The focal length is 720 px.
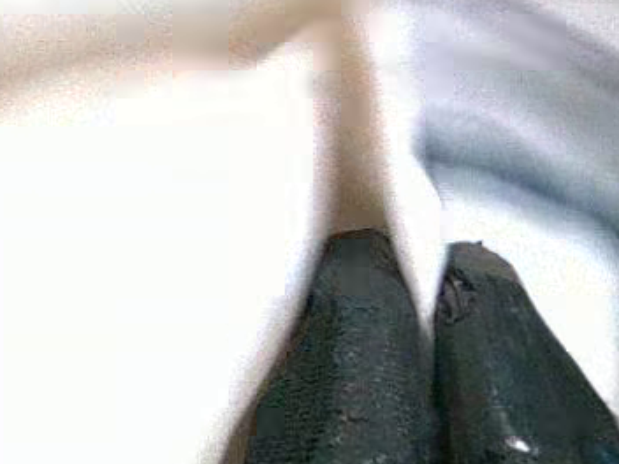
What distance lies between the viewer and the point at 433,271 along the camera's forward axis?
0.250 feet

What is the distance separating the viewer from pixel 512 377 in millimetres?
63

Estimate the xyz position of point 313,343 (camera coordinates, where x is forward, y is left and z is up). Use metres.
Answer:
(0.067, 0.000, -0.010)

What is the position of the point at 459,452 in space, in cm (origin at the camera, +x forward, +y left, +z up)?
(6.1, -1.3, -1.9)

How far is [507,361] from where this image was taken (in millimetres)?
65

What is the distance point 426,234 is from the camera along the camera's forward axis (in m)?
0.08

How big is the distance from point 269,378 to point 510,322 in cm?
2.4

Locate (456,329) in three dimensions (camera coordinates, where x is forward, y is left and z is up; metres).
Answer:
(0.069, -0.014, -0.010)

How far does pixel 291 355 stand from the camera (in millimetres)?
68

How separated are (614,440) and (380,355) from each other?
2.1cm

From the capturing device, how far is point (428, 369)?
0.224 ft

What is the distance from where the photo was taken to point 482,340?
0.218 ft

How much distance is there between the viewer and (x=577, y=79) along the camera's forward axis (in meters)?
0.33

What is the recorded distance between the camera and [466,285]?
73mm
